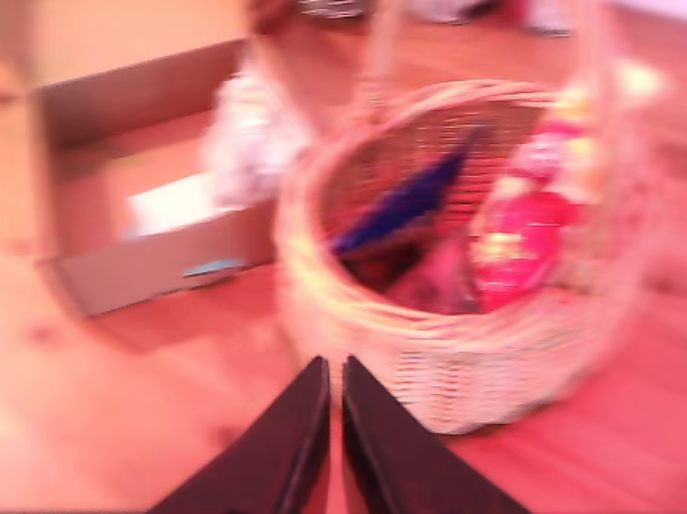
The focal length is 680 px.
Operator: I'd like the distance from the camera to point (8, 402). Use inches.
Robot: Approx. 17.0 in
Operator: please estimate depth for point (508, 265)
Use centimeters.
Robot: Approx. 32.4 cm
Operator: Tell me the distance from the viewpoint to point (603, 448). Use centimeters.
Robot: Approx. 39.0 cm
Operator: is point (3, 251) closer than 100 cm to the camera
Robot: Yep
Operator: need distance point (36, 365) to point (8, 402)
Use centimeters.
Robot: Approx. 2.8 cm
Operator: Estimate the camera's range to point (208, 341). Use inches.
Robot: Approx. 17.8 in
